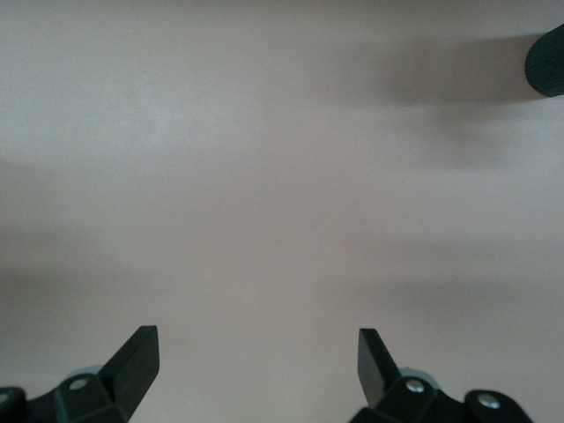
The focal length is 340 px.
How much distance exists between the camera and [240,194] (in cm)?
57.0

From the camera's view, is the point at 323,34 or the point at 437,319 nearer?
the point at 323,34

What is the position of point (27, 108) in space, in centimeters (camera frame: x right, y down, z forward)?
(-43.0, -17.4, 56.6)

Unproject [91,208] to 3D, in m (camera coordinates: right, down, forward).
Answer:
(-0.334, -0.008, 0.587)

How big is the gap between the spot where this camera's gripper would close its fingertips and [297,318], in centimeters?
45.5

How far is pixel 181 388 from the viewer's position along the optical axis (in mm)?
632

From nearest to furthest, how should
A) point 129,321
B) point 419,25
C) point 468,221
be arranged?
point 419,25 < point 468,221 < point 129,321

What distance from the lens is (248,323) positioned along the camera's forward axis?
1.987ft

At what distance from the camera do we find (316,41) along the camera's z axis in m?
0.528

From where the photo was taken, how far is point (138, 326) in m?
0.617

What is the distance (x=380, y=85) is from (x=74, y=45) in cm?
49.6

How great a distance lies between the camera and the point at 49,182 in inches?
22.97

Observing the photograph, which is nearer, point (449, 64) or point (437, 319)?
point (449, 64)

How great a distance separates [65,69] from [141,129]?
0.513 feet

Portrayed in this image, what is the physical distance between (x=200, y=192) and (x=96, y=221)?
19.3 centimetres

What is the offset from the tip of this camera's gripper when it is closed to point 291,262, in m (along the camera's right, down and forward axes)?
(0.023, 0.025, 0.421)

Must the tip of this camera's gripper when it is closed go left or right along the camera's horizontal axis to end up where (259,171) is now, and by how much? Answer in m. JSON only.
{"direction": "left", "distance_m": 0.030}

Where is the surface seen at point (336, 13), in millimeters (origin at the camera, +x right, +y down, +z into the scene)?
(80, -307, 521)

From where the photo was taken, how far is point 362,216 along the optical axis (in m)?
0.567

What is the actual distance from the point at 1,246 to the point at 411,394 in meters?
0.742

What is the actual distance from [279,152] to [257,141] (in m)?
0.040

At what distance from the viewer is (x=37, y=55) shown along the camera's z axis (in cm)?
55.2

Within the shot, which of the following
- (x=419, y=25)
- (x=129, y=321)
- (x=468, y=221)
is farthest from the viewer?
(x=129, y=321)

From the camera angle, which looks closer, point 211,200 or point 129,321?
point 211,200

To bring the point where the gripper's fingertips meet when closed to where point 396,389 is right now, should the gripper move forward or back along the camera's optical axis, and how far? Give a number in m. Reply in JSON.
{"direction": "back", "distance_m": 0.060}

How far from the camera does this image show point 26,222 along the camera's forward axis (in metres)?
0.596

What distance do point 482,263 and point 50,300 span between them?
2.511 ft
